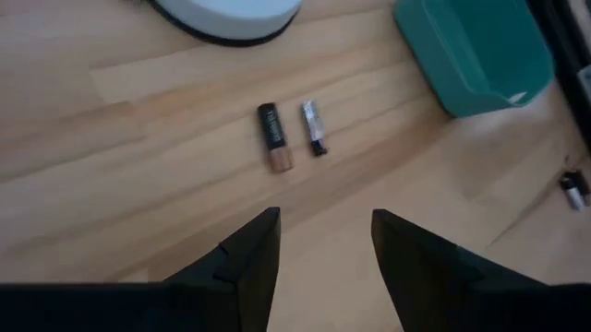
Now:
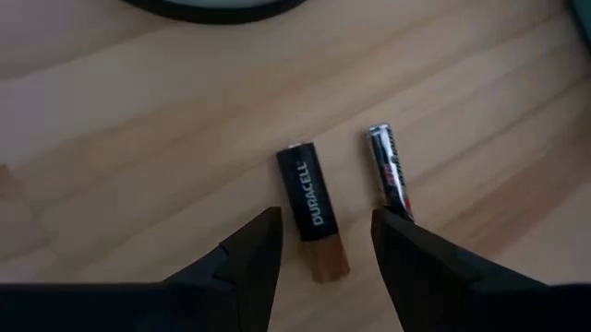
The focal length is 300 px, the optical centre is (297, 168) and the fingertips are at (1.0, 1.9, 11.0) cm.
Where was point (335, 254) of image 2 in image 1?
[286, 157]
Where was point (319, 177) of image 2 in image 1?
[278, 120]
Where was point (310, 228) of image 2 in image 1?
[272, 143]
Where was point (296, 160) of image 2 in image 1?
[268, 108]
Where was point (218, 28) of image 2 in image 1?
[233, 48]
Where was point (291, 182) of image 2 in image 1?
[264, 120]
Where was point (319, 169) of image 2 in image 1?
[278, 115]
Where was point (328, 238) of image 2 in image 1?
[281, 148]
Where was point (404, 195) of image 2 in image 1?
[320, 136]
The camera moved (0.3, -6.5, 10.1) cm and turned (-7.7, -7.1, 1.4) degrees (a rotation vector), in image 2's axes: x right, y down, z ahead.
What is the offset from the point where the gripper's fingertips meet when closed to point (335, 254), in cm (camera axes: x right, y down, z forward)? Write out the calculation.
Same point in image 1: (286, 157)
Lens distortion: small
Corrected for the turn = (286, 157) rotated by (7.7, 7.1, -1.4) degrees = (323, 116)
Parallax in y = 116 - 254 = -138 px
Pixels from centre = 116 - 168 = -52 px
Depth = (focal length * move down - pixels from centre * move ahead) / parallax = (300 * (-6.5) - (-52) * 10.1) / (-138) = (-1950 - (-525.2)) / (-138) = -1424.8 / (-138) = 10.3 cm
Right of the camera = (x - centre x) * depth / focal length = (335 - 297) * 10.3 / 300 = 1.3 cm
Down from the camera = (y - centre y) * depth / focal length = (254 - 168) * 10.3 / 300 = 3.0 cm
Offset = (right, down, depth) - fingertips = (1.3, 3.0, 10.3) - (1.0, 1.9, 11.0) = (0.3, 1.1, -0.7) cm
Is that point where the fingertips would close? yes
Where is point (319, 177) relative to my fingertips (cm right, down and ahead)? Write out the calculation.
Same point in image 1: (278, 120)
Lens distortion: small
Corrected for the turn = (278, 120) rotated by (7.7, 7.1, -1.4) degrees = (314, 78)
Parallax in y = 78 - 177 = -99 px
Pixels from centre = 78 - 168 = -90 px
Depth = (focal length * move down - pixels from centre * move ahead) / parallax = (300 * (-6.5) - (-90) * 10.1) / (-99) = (-1950 - (-909)) / (-99) = -1041 / (-99) = 10.5 cm
Right of the camera = (x - centre x) * depth / focal length = (319 - 297) * 10.5 / 300 = 0.8 cm
Down from the camera = (y - centre y) * depth / focal length = (177 - 168) * 10.5 / 300 = 0.3 cm
Offset = (right, down, depth) - fingertips = (0.8, 0.3, 10.5) - (1.0, 1.9, 11.0) = (-0.2, -1.6, -0.5) cm
Is that point where the fingertips would close? maybe
